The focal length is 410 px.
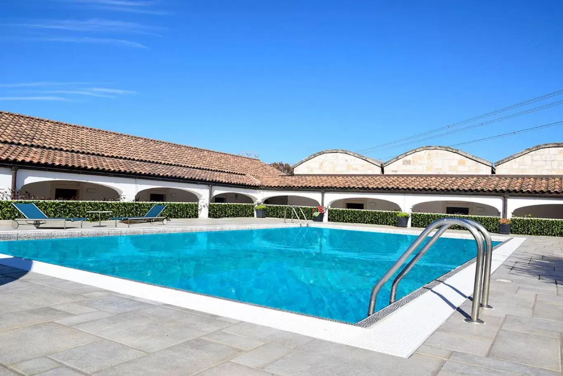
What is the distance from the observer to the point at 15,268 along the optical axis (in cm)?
658

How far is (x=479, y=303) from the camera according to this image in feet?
17.1

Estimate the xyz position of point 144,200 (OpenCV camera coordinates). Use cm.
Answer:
(-865, 80, 2567)

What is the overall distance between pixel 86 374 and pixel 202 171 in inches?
976

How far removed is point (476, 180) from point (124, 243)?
64.6 ft

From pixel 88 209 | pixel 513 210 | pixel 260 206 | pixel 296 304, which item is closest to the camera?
pixel 296 304

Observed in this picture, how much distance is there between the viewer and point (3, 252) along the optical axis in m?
9.69

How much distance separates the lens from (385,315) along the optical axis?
454cm

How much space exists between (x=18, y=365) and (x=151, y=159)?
22942 mm

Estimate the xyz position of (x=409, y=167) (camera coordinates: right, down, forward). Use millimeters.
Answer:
(9760, -1577, 31219)

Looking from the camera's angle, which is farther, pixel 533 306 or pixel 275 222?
pixel 275 222

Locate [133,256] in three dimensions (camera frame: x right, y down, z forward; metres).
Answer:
(-3.93, 1.83, 10.82)

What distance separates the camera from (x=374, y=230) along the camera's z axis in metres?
19.9

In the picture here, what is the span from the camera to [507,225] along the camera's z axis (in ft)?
64.2

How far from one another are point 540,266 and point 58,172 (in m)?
18.3

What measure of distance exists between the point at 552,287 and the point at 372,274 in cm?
388

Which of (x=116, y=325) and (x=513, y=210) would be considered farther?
(x=513, y=210)

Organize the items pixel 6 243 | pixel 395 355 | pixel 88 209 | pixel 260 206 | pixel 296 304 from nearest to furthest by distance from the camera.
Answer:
pixel 395 355
pixel 296 304
pixel 6 243
pixel 88 209
pixel 260 206

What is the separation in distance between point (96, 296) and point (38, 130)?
19987 mm

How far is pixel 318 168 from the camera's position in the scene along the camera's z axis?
113 feet

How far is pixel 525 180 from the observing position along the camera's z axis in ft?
74.8

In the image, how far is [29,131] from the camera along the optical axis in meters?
20.9

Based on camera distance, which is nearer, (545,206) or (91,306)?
(91,306)
